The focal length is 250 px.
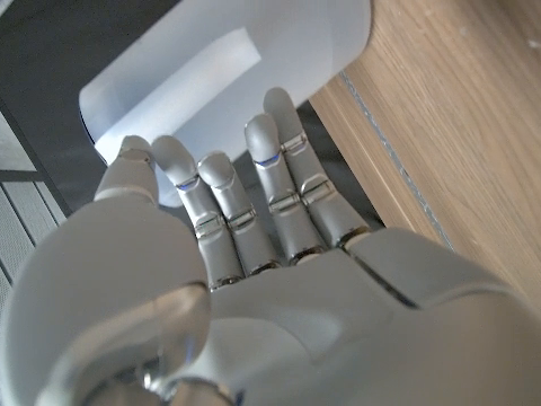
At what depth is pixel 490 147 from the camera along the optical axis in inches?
8.30

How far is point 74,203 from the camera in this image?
756mm

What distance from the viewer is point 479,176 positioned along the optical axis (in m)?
0.24

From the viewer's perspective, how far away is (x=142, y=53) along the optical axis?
213 mm

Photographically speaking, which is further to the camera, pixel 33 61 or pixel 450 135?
pixel 33 61

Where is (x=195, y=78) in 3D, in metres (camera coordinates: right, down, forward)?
(-0.055, -0.082, 0.177)

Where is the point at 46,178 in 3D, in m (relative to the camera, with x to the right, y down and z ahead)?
(-0.756, -0.076, 0.758)

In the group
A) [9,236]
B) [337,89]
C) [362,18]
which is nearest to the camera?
[362,18]

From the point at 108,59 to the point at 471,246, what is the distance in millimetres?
914

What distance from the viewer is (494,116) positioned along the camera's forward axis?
0.19 m

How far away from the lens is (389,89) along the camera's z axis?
0.29 meters

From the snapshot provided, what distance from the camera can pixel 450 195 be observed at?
30.0 centimetres

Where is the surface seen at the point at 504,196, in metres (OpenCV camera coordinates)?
(0.185, -0.004, 0.228)

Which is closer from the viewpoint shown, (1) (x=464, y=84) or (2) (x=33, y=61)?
(1) (x=464, y=84)

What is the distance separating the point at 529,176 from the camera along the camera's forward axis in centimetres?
19.6

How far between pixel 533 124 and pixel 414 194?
221mm

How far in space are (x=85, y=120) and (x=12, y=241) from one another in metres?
1.57

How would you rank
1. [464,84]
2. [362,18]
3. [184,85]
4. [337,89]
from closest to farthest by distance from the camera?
[184,85] → [464,84] → [362,18] → [337,89]

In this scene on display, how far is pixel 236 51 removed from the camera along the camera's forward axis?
0.19 meters

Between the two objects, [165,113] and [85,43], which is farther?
[85,43]

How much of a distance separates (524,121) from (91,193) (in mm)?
927

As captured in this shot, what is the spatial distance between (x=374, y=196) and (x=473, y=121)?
0.39 m
